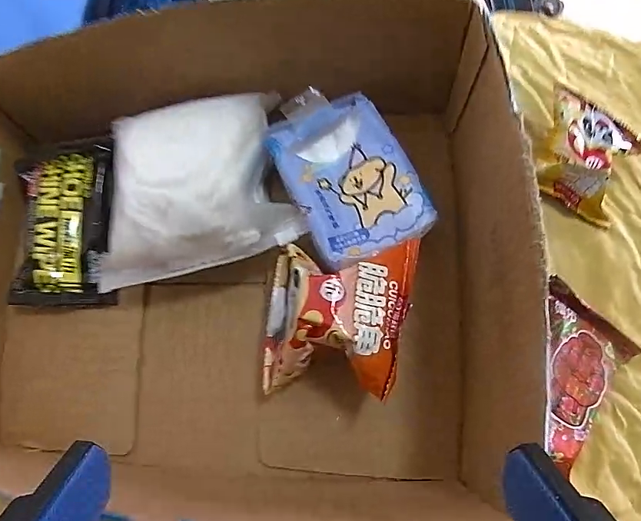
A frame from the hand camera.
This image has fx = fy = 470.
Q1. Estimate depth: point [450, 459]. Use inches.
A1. 9.8 inches

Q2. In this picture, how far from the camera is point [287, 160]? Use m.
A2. 0.273 meters

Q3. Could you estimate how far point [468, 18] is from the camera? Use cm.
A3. 22.9 centimeters

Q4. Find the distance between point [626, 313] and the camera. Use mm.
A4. 275 millimeters

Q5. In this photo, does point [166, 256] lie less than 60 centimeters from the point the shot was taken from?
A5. yes

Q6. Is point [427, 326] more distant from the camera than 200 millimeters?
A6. yes

